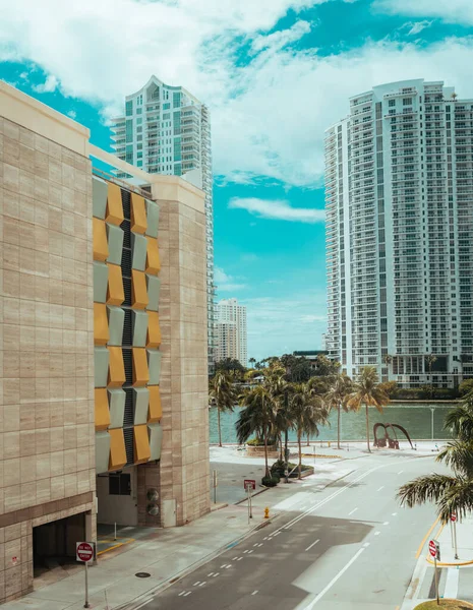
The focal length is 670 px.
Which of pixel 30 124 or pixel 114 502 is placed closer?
pixel 30 124

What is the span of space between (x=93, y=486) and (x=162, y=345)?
9.82 meters

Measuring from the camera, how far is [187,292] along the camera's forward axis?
39.2 meters

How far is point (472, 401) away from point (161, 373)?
1680 centimetres

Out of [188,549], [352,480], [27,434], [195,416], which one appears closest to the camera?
[27,434]

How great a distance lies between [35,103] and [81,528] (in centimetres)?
1860

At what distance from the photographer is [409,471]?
5747 centimetres

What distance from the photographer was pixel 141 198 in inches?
1417

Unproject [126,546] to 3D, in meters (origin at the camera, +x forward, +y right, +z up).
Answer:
(32.62, -5.38, -11.83)

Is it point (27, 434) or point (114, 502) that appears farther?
point (114, 502)

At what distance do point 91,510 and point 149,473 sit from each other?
23.0ft

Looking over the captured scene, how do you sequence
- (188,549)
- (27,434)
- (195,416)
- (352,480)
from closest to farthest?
(27,434), (188,549), (195,416), (352,480)

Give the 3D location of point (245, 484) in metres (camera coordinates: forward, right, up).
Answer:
(39.03, 0.54, -10.52)

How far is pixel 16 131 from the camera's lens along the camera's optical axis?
2639 cm

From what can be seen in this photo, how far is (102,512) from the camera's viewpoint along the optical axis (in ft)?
124

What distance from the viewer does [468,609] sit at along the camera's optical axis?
72.1ft

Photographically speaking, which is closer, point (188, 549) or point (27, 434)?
point (27, 434)

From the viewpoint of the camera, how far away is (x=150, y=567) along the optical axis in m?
29.1

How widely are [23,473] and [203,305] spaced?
703 inches

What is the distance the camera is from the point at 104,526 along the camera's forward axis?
37.2m

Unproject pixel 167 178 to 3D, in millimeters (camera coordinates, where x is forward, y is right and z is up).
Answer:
(38094, -3954, 7240)

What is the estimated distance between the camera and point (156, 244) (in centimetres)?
3738

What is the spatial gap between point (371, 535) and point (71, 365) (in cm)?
1827
